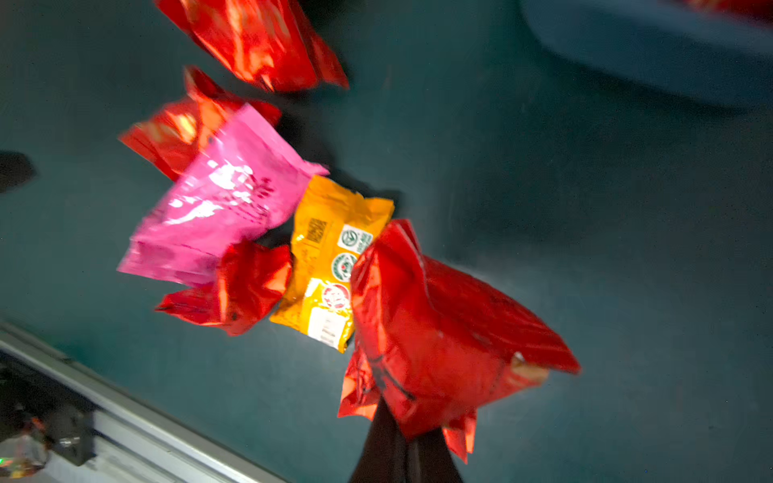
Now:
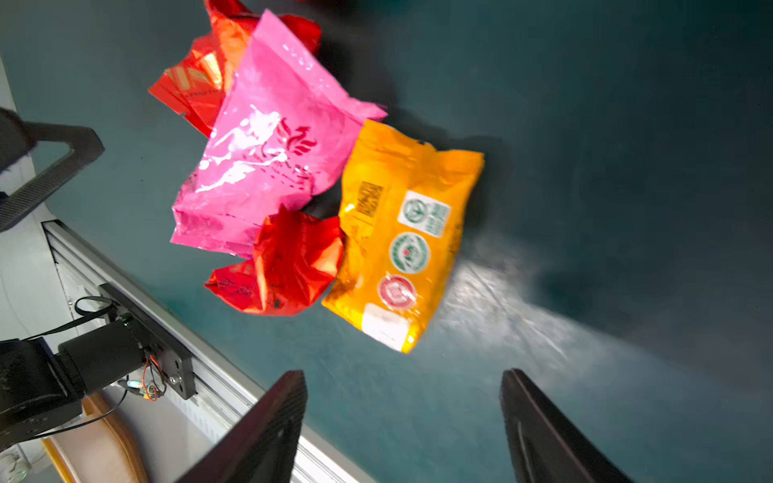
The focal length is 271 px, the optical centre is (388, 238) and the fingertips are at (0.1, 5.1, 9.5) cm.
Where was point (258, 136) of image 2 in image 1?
[229, 183]
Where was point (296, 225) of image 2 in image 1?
[251, 253]
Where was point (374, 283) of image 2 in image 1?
[319, 291]
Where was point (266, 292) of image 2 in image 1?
[226, 305]
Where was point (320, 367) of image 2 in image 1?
[261, 387]
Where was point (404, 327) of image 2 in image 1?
[341, 322]
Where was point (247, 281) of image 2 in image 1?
[200, 302]
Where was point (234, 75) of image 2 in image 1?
[211, 138]
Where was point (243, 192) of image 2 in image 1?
[207, 226]
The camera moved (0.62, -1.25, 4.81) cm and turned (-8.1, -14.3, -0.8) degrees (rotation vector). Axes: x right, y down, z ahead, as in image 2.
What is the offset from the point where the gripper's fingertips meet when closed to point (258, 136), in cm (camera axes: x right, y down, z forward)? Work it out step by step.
Match in image 1: (229, 183)
Lens distortion: small
Corrected for the turn = (229, 183) rotated by (8.1, 14.3, 0.8) degrees = (307, 148)
Shift in x = 307 - 258 = 49 px
Pixels from centre = 307 - 388 = -81 px
Depth = (focal length * move right - pixels from centre * move ahead) / shift = (271 * 0.62 - (-81) * 4.81) / 49 = (168.02 - (-389.61)) / 49 = 557.63 / 49 = 11.4 cm
Right of the camera: about -5.5 cm
Down from the camera: about -4.0 cm
Offset = (right, down, depth) - fingertips = (-5.5, -4.0, 11.4) - (0.1, 5.1, 9.5) = (-5.6, -9.1, 1.9) cm
Between the fingers? no
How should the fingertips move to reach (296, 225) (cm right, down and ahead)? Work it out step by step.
Match in image 1: (251, 253)
Lens distortion: small
Corrected for the turn = (251, 253) rotated by (8.1, 14.3, 0.8) degrees = (328, 213)
Shift in x = 328 - 296 = 32 px
Pixels from centre = 328 - 388 = -60 px
Depth = (focal length * move right - pixels from centre * move ahead) / shift = (271 * 0.62 - (-60) * 4.81) / 32 = (168.02 - (-288.6)) / 32 = 456.62 / 32 = 14.3 cm
Right of the camera = (x - centre x) * depth / focal length = (296 - 388) * 14.3 / 271 = -4.9 cm
Down from the camera = (y - centre y) * depth / focal length = (225 - 238) * 14.3 / 271 = -0.7 cm
Offset = (right, down, depth) - fingertips = (-4.9, -0.7, 14.3) - (0.1, 5.1, 9.5) = (-5.0, -5.8, 4.8) cm
Between the fingers? no
